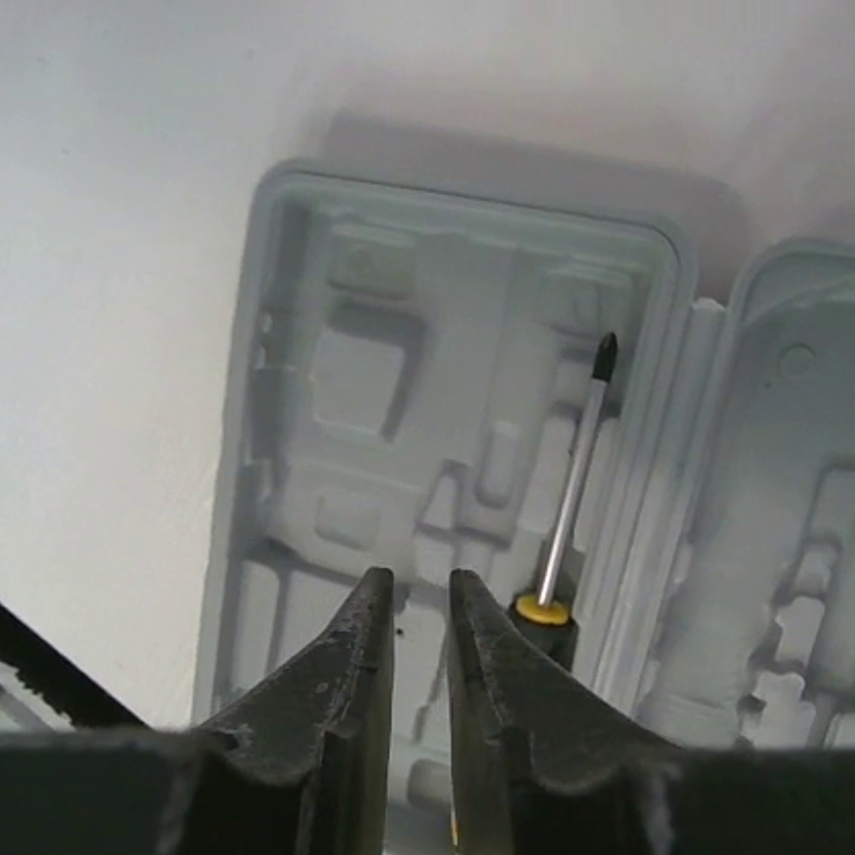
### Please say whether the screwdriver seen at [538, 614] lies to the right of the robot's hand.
Yes.

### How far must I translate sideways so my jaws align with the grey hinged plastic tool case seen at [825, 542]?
102 mm right.

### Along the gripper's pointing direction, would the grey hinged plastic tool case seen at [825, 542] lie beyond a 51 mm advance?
No.

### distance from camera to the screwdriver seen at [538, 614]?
214 mm.

